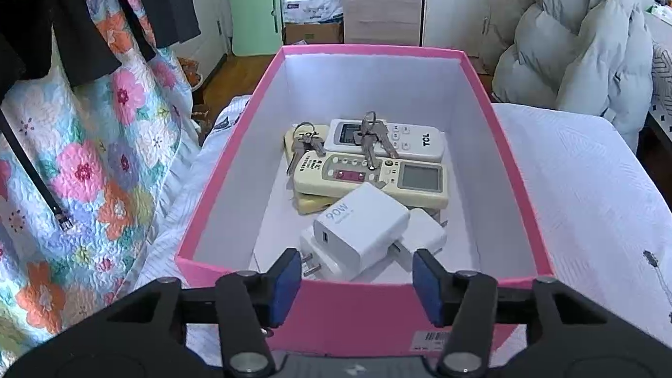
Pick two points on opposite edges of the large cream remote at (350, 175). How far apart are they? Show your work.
True size ≈ 14.1 cm
Opposite edges: (295, 169), (447, 188)
Size in pixels = √((447 − 295)² + (188 − 169)²) = 153 px
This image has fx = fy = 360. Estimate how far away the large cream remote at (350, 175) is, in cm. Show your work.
Depth = focal length × true size ÷ size in pixels = 360 × 14.1 ÷ 153 = 33.2 cm
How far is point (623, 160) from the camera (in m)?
0.397
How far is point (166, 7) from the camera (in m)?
0.825
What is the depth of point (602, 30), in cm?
65.6
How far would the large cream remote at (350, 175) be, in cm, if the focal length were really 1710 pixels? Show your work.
Depth = focal length × true size ÷ size in pixels = 1710 × 14.1 ÷ 153 = 157.6 cm
